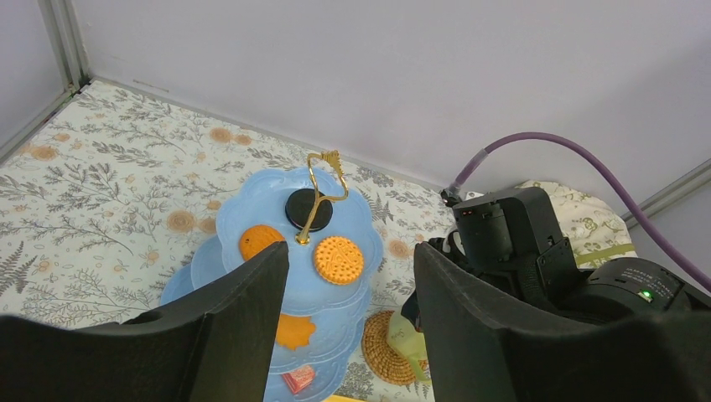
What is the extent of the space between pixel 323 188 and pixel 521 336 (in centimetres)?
32.7

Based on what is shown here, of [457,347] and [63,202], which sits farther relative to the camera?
[63,202]

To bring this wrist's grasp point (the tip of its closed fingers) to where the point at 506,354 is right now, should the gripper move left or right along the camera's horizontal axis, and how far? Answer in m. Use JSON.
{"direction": "right", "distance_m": 0.027}

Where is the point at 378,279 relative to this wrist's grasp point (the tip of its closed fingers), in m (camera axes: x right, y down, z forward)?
(0.037, 0.103, 0.443)

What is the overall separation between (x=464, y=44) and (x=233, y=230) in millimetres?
463

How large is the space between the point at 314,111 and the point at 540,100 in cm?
40.8

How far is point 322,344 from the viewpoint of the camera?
0.382 m

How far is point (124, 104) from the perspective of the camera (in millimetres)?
631

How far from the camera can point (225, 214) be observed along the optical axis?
0.326 metres

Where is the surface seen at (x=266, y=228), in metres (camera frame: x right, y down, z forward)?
(-0.084, 0.021, 0.333)

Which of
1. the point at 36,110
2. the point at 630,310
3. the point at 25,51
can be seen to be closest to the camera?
the point at 630,310

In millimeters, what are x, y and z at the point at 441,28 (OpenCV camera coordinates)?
(129, -272, 550)

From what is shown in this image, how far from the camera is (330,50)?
591 mm

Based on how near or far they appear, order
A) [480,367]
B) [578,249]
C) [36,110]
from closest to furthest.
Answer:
[480,367]
[36,110]
[578,249]

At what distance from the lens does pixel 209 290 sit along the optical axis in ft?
0.307

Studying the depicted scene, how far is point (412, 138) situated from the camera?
719 millimetres

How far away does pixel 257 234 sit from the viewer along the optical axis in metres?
0.326

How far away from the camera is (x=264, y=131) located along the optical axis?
2.338 ft

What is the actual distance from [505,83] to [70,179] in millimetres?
694

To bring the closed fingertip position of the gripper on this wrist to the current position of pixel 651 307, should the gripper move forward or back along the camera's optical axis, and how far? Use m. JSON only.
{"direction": "forward", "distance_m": 0.056}

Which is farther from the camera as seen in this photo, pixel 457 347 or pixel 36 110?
pixel 36 110

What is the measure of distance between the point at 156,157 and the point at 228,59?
205mm

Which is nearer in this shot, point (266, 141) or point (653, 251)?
point (266, 141)

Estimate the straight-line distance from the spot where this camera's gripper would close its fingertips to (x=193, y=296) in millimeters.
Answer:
71

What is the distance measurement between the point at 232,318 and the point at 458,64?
1.986ft

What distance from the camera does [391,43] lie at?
0.574 m

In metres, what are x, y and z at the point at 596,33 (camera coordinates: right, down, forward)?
(0.363, -0.261, 0.540)
